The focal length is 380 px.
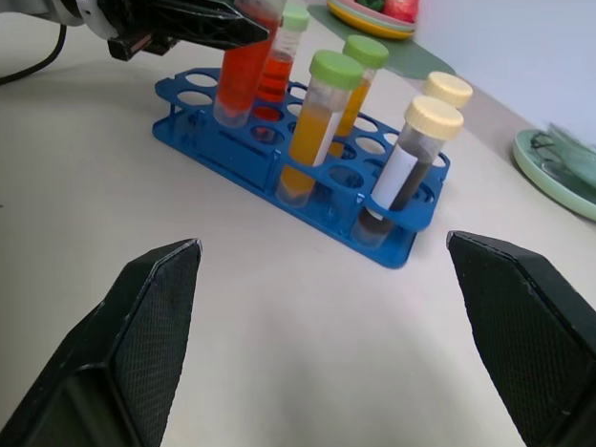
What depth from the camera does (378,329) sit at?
24.5cm

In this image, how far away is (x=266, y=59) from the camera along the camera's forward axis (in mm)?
272

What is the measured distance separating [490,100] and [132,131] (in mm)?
595

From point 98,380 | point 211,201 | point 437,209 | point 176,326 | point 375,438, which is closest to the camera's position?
point 98,380

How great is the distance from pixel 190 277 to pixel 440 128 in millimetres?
176

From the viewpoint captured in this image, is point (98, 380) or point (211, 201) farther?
point (211, 201)

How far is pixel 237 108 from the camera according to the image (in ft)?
0.95

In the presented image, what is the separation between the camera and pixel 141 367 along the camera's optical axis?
65 mm

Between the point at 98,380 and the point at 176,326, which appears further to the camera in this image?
the point at 176,326

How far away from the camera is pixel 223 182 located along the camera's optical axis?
30.7 centimetres

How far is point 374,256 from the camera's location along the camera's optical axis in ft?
0.94

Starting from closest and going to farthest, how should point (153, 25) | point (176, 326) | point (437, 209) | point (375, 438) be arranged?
point (176, 326)
point (375, 438)
point (153, 25)
point (437, 209)

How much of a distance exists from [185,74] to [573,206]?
1.444ft

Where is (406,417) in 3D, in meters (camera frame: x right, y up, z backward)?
(0.059, -0.107, -0.207)

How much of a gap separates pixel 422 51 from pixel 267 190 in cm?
61.1

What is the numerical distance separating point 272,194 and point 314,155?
0.05 meters

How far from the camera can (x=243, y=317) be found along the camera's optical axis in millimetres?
223

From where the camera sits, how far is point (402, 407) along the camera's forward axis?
0.21m

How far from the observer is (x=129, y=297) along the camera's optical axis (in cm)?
6.8

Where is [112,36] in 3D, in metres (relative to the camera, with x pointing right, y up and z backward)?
(-0.118, 0.119, -0.237)

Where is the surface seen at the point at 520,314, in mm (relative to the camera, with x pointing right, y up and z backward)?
(42, -17, -72)

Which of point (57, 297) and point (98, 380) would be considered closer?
point (98, 380)

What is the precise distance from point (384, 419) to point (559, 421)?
0.16 metres
